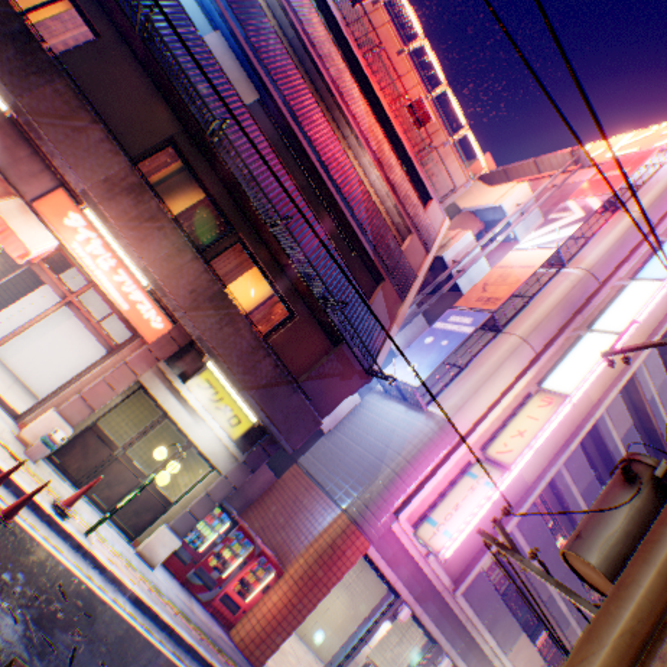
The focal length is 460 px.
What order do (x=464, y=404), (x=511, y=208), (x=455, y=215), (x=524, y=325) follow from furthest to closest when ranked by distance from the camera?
(x=455, y=215)
(x=511, y=208)
(x=524, y=325)
(x=464, y=404)

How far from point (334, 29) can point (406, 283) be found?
11687 mm

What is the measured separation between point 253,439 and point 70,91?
9426 mm

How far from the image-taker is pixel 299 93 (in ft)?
46.8

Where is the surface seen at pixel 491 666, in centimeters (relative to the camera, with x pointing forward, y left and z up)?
(1811, -595, -1227)

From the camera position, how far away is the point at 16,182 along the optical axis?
10280mm

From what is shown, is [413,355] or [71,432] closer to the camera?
[71,432]

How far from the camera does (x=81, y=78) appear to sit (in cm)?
1068

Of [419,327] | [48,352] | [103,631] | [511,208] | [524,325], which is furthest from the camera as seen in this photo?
[511,208]

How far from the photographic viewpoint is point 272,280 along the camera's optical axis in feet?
43.8

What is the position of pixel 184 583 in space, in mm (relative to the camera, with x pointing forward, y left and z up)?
(13396, 3991, -6697)

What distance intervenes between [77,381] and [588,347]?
1692cm

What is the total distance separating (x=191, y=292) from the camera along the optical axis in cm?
1105

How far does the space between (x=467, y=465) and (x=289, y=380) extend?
307 inches

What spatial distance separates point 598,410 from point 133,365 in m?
17.5

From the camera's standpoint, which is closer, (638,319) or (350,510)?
(350,510)

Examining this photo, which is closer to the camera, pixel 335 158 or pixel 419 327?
pixel 335 158

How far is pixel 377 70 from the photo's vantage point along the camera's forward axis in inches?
789

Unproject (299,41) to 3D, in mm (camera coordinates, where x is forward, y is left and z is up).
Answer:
(15630, 1181, 10429)

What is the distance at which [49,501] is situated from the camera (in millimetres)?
10000

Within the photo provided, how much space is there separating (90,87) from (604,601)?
519 inches

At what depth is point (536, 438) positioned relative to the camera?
15.4 metres

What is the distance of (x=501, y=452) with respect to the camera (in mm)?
15748
